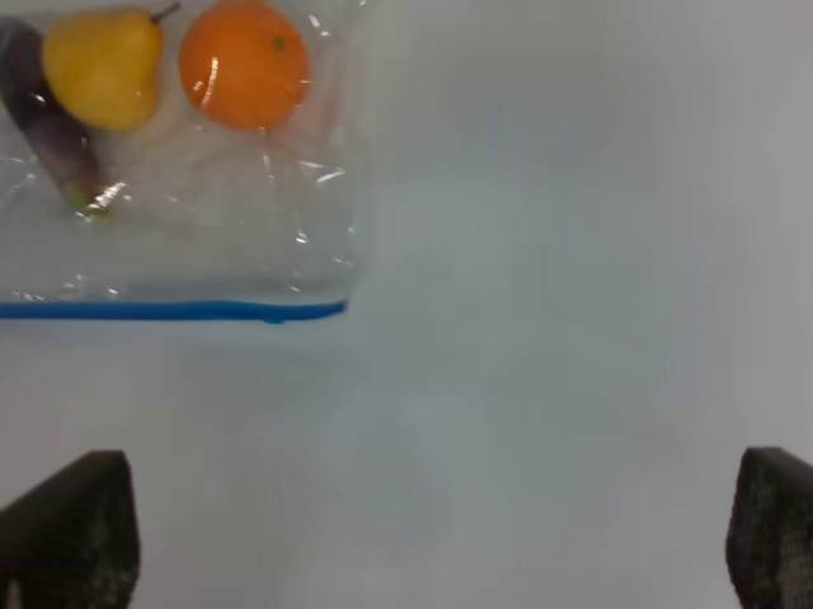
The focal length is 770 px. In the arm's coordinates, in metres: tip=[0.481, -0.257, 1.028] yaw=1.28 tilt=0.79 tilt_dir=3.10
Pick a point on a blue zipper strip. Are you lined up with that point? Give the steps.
Blue zipper strip: at (196, 310)
Going straight down, the gripper lands at: (538, 568)
Error right in the picture ≈ -0.190 m
Error up in the picture ≈ 0.150 m
Picture right, in the arm's axes = (cos(yaw), sin(yaw)) = (cos(1.28), sin(1.28)) = (0.287, 0.958)
Picture up, in the arm's axes = (-sin(yaw), cos(yaw)) = (-0.958, 0.287)
Move = error right × picture right + error up × picture up = -0.190 × (0.287, 0.958) + 0.150 × (-0.958, 0.287) = (-0.198, -0.139) m
Target = tip + move = (0.481, -0.257) + (-0.198, -0.139) = (0.283, -0.396) m
Length of the move = √((-0.198)² + (-0.139)²) = 0.242 m
Lined up (within 0.02 m)? 0.242 ≥ 0.02, so no
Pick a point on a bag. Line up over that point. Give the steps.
Bag: at (184, 174)
Going straight down, the gripper lands at: (538, 568)
Error right in the picture ≈ -0.205 m
Error up in the picture ≈ 0.243 m
Picture right, in the arm's axes = (cos(yaw), sin(yaw)) = (cos(1.28), sin(1.28)) = (0.287, 0.958)
Picture up, in the arm's axes = (-sin(yaw), cos(yaw)) = (-0.958, 0.287)
Move = error right × picture right + error up × picture up = -0.205 × (0.287, 0.958) + 0.243 × (-0.958, 0.287) = (-0.292, -0.127) m
Target = tip + move = (0.481, -0.257) + (-0.292, -0.127) = (0.189, -0.384) m
Length of the move = √((-0.292)² + (-0.127)²) = 0.318 m
Lined up before the move (within 0.02 m)? 0.318 ≥ 0.02, so no
